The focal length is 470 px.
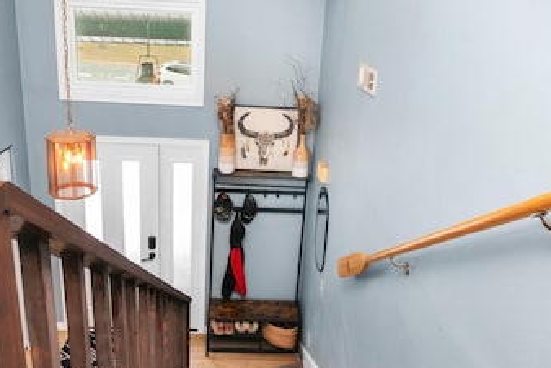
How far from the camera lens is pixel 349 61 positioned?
2.97 meters

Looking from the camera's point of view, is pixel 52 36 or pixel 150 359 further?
pixel 52 36

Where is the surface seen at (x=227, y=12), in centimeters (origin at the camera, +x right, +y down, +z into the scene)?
(-40, -142, 371)

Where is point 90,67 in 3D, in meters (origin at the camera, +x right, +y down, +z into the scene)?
(-1.57, -0.99, 3.82)

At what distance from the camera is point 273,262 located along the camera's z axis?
14.9 feet

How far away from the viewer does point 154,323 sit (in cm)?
190

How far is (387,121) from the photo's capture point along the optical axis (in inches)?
88.8

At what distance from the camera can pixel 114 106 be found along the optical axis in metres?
3.90

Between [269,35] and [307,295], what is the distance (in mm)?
2308

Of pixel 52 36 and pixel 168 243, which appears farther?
pixel 168 243

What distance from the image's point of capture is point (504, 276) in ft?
4.33

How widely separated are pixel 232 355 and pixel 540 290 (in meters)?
3.74

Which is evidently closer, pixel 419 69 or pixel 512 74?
pixel 512 74

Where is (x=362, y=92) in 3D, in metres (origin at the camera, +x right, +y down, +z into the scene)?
(0.49, -0.53, 2.66)

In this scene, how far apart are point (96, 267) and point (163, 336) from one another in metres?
1.19

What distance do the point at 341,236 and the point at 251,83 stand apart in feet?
5.14

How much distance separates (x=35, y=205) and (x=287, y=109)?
3.41m

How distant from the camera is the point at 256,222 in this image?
4.41 metres

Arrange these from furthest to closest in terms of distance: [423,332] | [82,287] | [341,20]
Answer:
1. [341,20]
2. [423,332]
3. [82,287]

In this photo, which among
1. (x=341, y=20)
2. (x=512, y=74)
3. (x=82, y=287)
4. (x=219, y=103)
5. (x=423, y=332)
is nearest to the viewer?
(x=82, y=287)

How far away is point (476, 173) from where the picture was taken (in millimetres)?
1462

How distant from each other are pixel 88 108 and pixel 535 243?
3.58 metres

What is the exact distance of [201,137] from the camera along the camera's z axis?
13.4 ft
